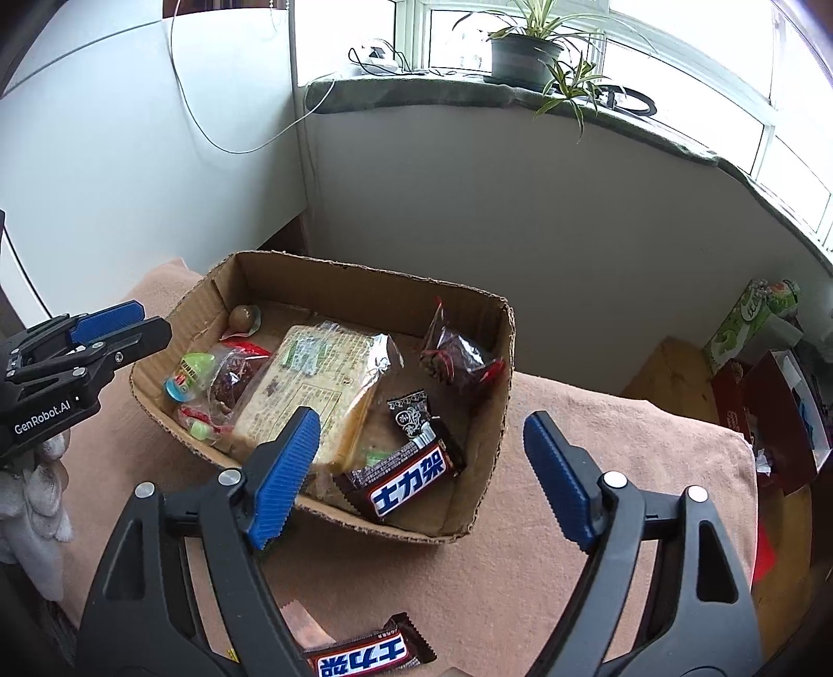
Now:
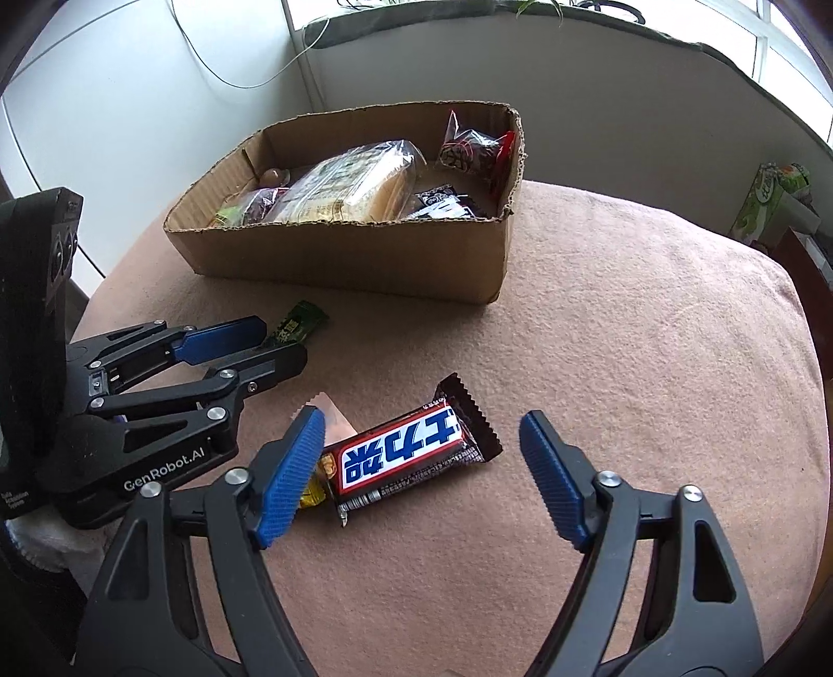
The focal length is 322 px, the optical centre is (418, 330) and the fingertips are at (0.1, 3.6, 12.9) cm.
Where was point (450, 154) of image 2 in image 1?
[429, 366]
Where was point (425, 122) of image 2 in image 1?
[409, 302]
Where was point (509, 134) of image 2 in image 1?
[497, 360]
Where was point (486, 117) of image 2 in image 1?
[477, 314]
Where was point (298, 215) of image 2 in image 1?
[266, 424]
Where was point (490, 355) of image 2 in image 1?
[437, 588]
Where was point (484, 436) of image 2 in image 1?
[423, 651]
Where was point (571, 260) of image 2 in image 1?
[532, 491]
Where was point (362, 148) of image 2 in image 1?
[338, 329]
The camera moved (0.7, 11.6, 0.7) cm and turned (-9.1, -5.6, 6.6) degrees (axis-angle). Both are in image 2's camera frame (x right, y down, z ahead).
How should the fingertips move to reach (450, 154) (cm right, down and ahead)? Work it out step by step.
Same point in image 1: (429, 366)
Lens distortion: too large to triangulate
Estimated depth ≈ 21.4 cm
Right of the camera ≈ 2.3 cm
Down from the camera ≈ -13.1 cm
From the fingertips = (right, down, depth) - fingertips = (2.3, -13.1, 21.4) - (0.1, 3.6, 12.9) = (2.2, -16.7, 8.5) cm
Between the fingers? no
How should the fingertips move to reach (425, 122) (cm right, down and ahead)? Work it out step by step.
Same point in image 1: (409, 302)
Lens distortion: too large to triangulate
Estimated depth ≈ 23.6 cm
Right of the camera ≈ 0.5 cm
Down from the camera ≈ -17.9 cm
From the fingertips = (right, down, depth) - fingertips = (0.5, -17.9, 23.6) - (0.1, 3.6, 12.9) = (0.4, -21.5, 10.7) cm
Between the fingers? no
